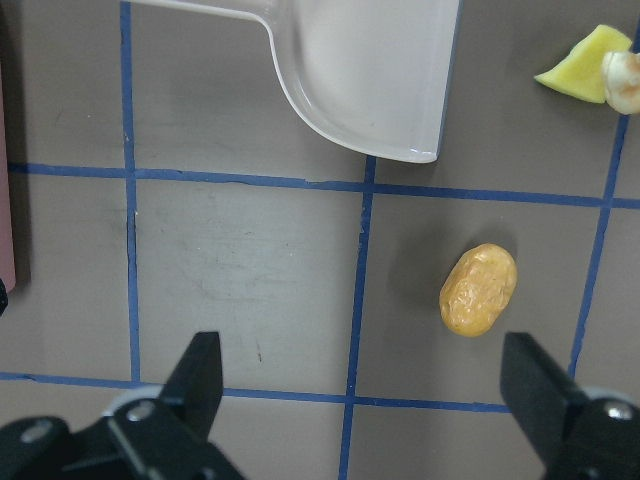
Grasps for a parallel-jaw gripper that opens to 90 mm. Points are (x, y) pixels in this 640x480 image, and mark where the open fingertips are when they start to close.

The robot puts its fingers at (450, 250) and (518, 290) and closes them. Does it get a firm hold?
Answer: Yes

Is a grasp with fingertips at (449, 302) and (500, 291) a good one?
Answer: No

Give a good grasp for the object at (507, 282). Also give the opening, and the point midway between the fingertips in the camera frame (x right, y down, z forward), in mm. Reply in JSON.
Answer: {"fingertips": [[432, 307], [518, 286]], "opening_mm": 90, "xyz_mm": [153, 59, 469]}

